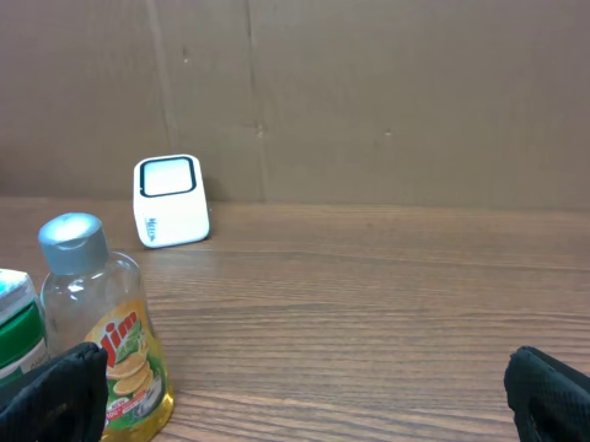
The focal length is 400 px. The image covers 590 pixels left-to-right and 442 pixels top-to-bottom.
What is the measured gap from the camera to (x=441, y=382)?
311 mm

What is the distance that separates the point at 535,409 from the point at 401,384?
0.25 m

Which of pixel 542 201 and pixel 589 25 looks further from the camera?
pixel 542 201

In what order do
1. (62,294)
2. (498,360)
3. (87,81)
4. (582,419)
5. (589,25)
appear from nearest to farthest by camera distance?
1. (582,419)
2. (62,294)
3. (498,360)
4. (589,25)
5. (87,81)

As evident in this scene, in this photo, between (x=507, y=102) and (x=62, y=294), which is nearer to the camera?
(x=62, y=294)

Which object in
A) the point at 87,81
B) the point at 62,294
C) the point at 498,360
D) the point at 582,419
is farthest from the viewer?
the point at 87,81

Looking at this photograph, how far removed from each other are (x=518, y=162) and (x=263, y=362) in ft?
1.51

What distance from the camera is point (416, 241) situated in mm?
515

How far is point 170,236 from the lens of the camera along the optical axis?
530mm

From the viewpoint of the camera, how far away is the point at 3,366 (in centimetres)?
27.2

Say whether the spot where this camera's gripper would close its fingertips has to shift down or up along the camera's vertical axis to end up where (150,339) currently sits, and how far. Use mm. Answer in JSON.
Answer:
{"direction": "down", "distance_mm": 44}

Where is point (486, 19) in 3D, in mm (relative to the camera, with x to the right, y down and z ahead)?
(243, -258, 490)

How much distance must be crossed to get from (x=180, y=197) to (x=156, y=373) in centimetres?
28.9

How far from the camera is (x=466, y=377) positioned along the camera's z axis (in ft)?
1.03

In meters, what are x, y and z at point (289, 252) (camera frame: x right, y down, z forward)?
(-0.006, 0.039, 0.506)

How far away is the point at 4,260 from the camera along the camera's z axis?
526 millimetres

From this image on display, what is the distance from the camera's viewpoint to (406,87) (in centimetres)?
54.4

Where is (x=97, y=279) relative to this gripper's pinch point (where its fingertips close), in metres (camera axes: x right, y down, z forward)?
(-0.118, -0.001, 0.139)

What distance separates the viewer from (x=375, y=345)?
35.2cm

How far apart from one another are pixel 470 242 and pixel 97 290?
434 millimetres

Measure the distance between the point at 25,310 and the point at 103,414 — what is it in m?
0.24

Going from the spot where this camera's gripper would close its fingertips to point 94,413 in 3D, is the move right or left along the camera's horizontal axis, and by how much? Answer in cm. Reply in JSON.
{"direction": "left", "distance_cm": 4.9}

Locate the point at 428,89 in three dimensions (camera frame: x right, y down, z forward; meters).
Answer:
(0.185, -0.183, 0.539)

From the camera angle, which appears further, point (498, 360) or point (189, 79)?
point (189, 79)

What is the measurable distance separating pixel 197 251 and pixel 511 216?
1.463ft

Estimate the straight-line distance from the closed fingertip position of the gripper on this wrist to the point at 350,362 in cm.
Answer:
26.0

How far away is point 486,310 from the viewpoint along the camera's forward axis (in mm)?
385
